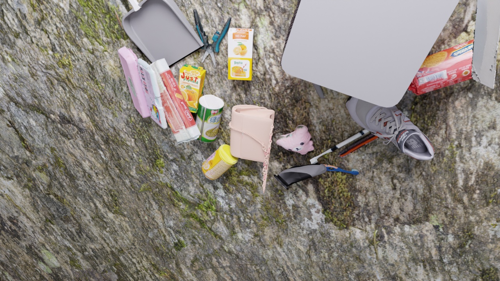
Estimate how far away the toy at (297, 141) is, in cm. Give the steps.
Endpoints: (276, 143), (307, 128)
True size ~ 9.4 cm
Size in pixels = sqrt((307 - 276)**2 + (143 - 128)**2) = 34 px
Focal length ~ 360 px
Distance from the camera = focal length * true size / size in pixels = 360 * 9.4 / 34 = 99.5 cm
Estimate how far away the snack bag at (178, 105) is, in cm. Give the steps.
Endpoints: (153, 62), (190, 140)
True size ~ 23.0 cm
Size in pixels = sqrt((190 - 153)**2 + (140 - 62)**2) = 86 px
Distance from the camera = focal length * true size / size in pixels = 360 * 23.0 / 86 = 96.3 cm
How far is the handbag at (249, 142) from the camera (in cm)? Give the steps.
Endpoints: (272, 110), (262, 191)
True size ~ 21.3 cm
Size in pixels = sqrt((272 - 262)**2 + (191 - 110)**2) = 82 px
Distance from the camera = focal length * true size / size in pixels = 360 * 21.3 / 82 = 93.5 cm
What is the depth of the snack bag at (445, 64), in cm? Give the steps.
Endpoints: (408, 86), (472, 66)
True size ~ 14.2 cm
Size in pixels = sqrt((472 - 408)**2 + (86 - 66)**2) = 67 px
Distance from the camera = focal length * true size / size in pixels = 360 * 14.2 / 67 = 76.3 cm
